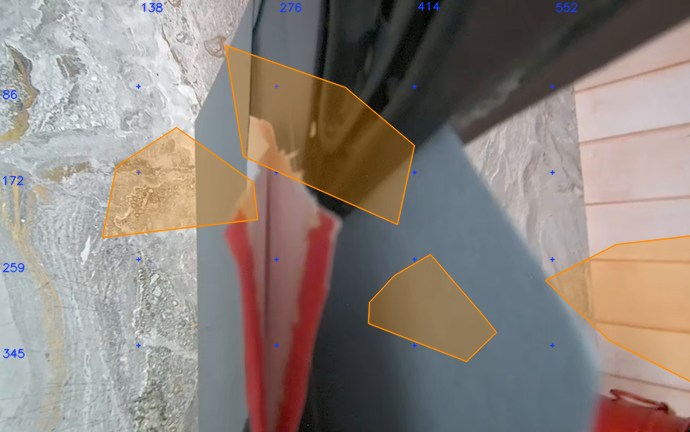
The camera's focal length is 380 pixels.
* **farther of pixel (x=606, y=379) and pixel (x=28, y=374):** pixel (x=606, y=379)
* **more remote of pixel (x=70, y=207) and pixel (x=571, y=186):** pixel (x=571, y=186)
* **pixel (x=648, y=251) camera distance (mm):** 541
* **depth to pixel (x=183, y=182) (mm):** 208
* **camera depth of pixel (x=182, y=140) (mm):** 209
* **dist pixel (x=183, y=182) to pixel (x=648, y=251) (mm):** 567
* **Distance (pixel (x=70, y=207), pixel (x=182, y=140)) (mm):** 70
